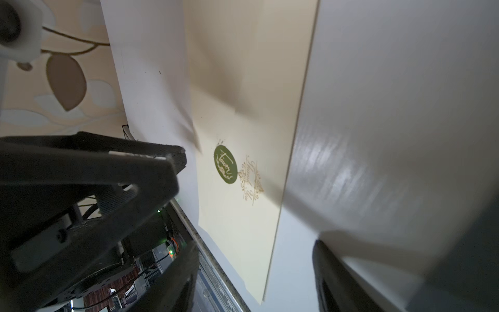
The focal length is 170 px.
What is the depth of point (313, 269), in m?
0.104
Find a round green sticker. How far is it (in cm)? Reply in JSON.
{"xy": [226, 165], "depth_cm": 14.4}
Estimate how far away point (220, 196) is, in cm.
16.5
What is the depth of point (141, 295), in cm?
6.4
